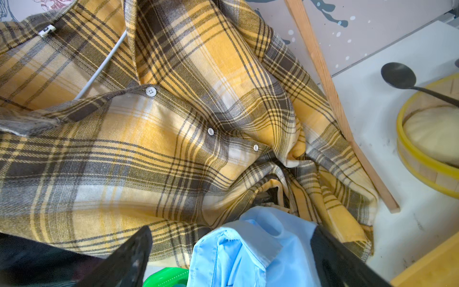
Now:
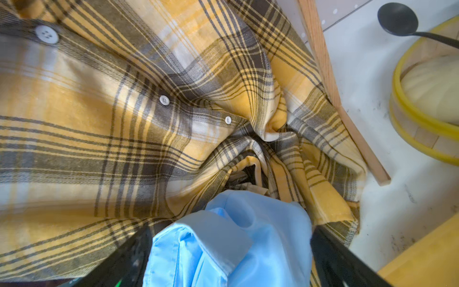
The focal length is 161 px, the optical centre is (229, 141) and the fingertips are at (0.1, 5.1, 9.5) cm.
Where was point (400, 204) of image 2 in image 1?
[409, 230]
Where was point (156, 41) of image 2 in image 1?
[211, 92]
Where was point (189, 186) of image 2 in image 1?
[221, 201]
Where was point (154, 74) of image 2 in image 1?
[205, 112]
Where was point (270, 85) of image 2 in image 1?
[292, 122]
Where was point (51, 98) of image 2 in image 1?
[145, 130]
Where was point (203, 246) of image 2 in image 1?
[245, 244]
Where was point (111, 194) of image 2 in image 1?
[167, 201]
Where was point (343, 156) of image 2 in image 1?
[357, 185]
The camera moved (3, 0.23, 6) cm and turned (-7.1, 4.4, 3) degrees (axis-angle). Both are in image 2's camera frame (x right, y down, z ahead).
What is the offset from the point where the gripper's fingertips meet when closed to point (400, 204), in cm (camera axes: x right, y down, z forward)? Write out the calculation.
In image 1: (409, 230)
Lens distortion: small
Corrected for the turn = (409, 230) rotated by (7.1, -4.4, -3) degrees = (379, 192)
Shift in x = 379 - 400 = -21 px
Pixels from centre = 379 - 229 = 150 px
Depth = (focal length × move right - pixels from centre × move ahead) / shift = (161 × 3 - 150 × 6) / (-21) = (483 - 900) / (-21) = -417 / (-21) = 19.9 cm
Right of the camera ≈ 21.1 cm
Down from the camera ≈ 7.2 cm
From the fingertips = (right, down, depth) - fingertips = (21.1, 7.2, 19.9) - (0.1, 5.1, 9.5) = (21.0, 2.1, 10.4) cm
Between the fingers? no
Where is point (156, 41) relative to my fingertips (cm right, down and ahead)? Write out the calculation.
In image 1: (211, 92)
Lens distortion: small
Corrected for the turn = (211, 92) rotated by (7.1, -4.4, -3) degrees = (194, 70)
Shift in x = 194 - 156 = 38 px
Pixels from centre = 194 - 229 = -35 px
Depth = (focal length × move right - pixels from centre × move ahead) / shift = (161 × 3 - (-35) × 6) / 38 = (483 - (-210)) / 38 = 693 / 38 = 18.2 cm
Right of the camera ≈ -8.3 cm
Down from the camera ≈ -10.6 cm
From the fingertips = (right, down, depth) - fingertips = (-8.3, -10.6, 18.2) - (0.1, 5.1, 9.5) = (-8.4, -15.7, 8.7) cm
Between the fingers? no
